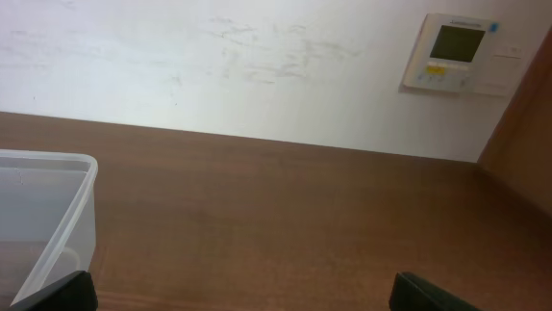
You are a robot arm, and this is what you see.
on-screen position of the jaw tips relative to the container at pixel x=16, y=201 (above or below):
below
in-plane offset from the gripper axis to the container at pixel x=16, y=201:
left: 0.22 meters, down: 0.08 meters
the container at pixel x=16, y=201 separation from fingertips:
0.29 meters
